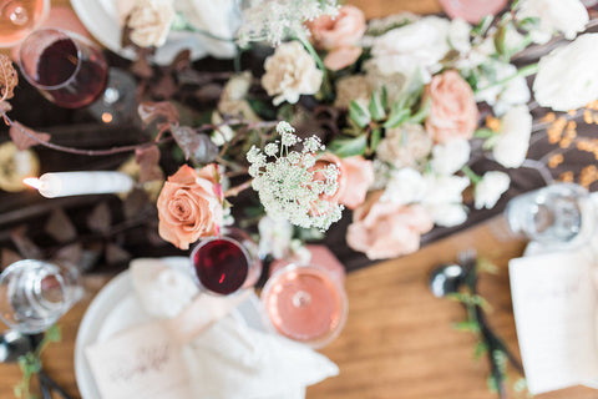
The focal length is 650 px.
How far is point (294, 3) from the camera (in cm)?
55.7
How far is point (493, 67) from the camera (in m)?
0.631
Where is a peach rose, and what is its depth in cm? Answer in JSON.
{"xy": [189, 206], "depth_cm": 49.5}
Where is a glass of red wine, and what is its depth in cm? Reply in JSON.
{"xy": [64, 66], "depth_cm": 63.3}
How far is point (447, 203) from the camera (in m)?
0.682
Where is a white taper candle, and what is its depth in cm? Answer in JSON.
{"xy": [80, 183], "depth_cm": 59.2}
